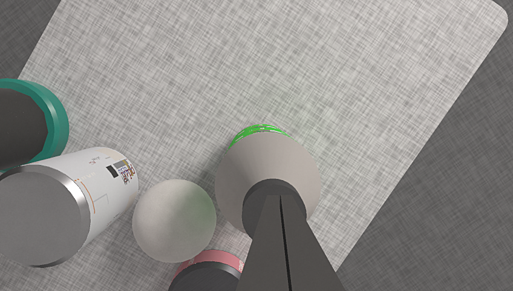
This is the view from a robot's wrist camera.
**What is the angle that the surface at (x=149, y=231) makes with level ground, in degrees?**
~23°

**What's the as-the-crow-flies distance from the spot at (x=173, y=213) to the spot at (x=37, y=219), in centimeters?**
~9.3 cm

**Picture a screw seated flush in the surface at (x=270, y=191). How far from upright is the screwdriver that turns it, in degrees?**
~0°

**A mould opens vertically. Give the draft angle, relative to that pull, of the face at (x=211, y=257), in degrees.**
~0°

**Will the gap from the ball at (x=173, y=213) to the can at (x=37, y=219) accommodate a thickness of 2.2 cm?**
no

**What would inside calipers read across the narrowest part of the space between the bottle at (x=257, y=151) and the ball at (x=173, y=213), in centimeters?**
~2.5 cm

